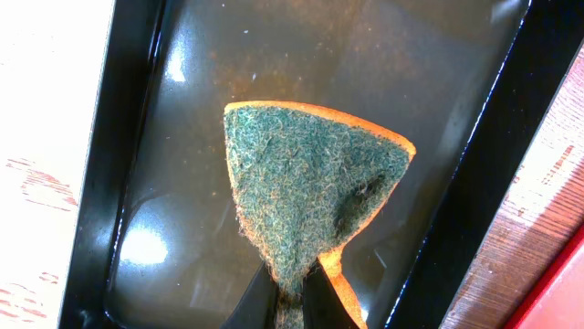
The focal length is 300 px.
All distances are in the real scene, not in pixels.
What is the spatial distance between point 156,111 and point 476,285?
9.14 inches

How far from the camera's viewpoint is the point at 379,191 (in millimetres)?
82

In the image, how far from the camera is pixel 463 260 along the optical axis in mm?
151

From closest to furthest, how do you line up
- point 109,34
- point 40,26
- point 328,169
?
point 328,169
point 109,34
point 40,26

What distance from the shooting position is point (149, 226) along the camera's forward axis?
165mm

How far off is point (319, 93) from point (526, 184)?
0.148 meters

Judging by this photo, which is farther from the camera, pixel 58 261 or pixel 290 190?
pixel 58 261

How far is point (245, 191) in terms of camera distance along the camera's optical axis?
0.083 meters

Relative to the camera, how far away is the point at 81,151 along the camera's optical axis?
0.157m

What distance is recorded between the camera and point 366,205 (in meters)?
0.082

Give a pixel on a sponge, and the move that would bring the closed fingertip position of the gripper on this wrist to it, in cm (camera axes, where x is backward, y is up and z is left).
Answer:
(310,191), offset (1.5, 2.7, -0.6)

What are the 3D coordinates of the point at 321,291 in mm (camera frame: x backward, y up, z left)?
(-68, -29, -7)

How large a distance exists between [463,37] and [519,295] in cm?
18.4

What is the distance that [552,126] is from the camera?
180mm

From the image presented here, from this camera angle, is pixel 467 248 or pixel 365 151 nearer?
pixel 365 151

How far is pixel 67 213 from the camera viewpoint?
165mm

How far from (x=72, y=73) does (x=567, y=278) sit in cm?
32.8

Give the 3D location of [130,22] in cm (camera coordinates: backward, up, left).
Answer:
(-12.0, 5.8, 6.6)
